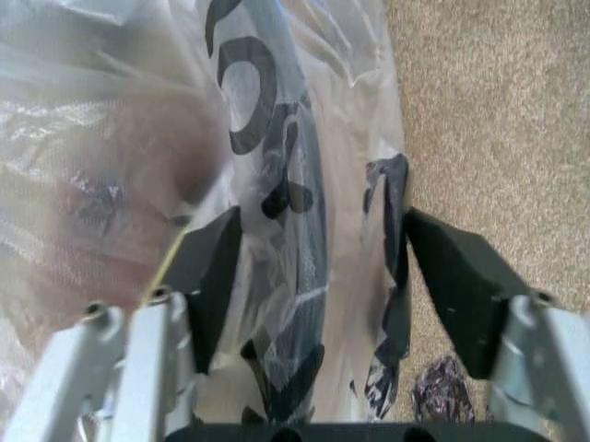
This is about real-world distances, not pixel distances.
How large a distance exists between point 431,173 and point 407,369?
16.1 centimetres

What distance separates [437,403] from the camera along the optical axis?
296 mm

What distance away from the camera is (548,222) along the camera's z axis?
0.309m

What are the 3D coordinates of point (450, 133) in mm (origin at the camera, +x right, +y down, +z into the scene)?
(177, -76, 334)

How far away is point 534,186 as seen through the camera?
0.315m

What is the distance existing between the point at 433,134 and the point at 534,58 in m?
0.123

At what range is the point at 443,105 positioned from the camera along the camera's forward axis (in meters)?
0.338

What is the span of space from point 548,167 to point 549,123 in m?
0.036

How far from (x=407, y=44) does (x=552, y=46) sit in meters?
0.152

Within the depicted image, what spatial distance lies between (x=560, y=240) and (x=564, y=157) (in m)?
0.067

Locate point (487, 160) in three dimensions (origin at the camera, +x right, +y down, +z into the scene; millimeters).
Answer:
(213, -52, 325)

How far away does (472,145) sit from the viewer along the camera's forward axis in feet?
1.080

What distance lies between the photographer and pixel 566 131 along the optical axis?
315 mm

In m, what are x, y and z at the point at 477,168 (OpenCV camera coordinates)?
(0.203, -0.046, 0.326)

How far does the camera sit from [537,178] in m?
0.315

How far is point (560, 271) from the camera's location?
30.3 centimetres

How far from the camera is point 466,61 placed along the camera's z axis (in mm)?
339

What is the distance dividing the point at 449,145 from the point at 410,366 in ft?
0.611
